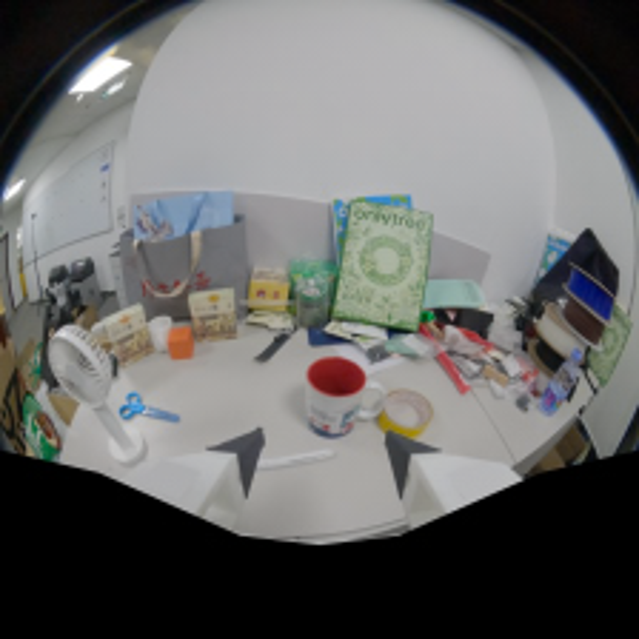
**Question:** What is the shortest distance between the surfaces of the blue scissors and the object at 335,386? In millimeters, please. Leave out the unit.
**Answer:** 205

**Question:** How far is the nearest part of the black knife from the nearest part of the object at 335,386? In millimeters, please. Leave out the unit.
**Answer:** 139

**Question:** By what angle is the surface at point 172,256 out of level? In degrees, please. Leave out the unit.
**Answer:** 83

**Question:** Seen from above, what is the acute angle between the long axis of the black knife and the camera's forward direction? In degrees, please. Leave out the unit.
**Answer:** 21

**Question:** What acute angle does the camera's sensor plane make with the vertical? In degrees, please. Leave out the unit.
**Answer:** 30

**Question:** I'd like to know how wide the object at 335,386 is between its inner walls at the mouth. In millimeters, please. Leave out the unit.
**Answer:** 75

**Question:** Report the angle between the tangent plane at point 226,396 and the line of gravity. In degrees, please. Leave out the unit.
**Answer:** 90

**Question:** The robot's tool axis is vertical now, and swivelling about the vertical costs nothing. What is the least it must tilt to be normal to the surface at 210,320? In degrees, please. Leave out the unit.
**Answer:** 88

